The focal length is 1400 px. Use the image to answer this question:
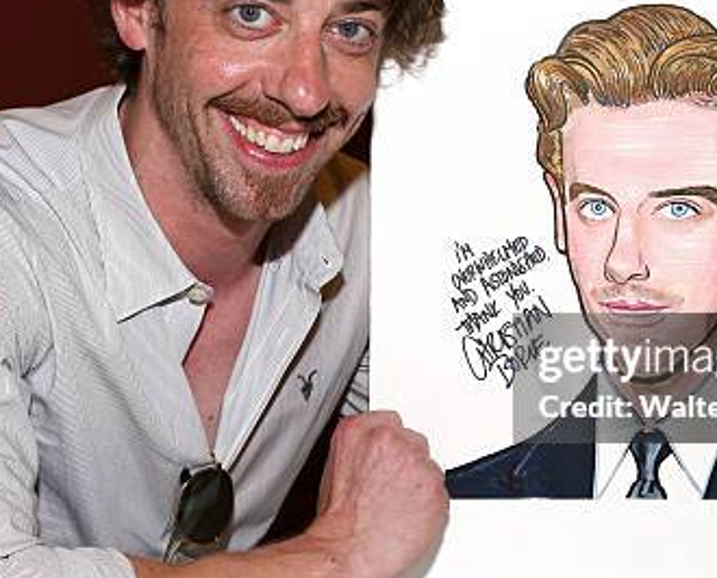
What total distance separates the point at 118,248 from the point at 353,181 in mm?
411

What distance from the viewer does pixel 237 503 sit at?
1616mm

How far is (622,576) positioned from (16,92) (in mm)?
1600

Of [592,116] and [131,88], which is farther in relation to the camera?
[131,88]

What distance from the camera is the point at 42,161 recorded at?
144 centimetres

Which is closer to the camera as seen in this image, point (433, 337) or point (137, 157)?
point (433, 337)

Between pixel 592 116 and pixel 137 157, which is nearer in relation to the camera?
pixel 592 116

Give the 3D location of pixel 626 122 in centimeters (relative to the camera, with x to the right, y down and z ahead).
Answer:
(25, -15, 129)

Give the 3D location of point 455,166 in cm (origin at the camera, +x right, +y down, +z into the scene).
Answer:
(9, -11, 131)

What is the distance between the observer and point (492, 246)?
131 cm

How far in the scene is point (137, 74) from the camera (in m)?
1.71

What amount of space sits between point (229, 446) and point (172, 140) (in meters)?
0.34

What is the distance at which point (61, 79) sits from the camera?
2598 millimetres

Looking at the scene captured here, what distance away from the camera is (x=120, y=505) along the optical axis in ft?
4.91

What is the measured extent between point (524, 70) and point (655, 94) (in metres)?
0.12

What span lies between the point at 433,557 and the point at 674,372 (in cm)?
28

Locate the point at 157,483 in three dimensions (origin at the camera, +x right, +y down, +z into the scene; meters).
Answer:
(-0.21, 0.20, 1.50)

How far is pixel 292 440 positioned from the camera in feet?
5.46

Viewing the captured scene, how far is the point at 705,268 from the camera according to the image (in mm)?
1289

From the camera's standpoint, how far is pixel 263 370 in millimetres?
1550

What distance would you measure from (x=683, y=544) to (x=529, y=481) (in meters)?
0.16
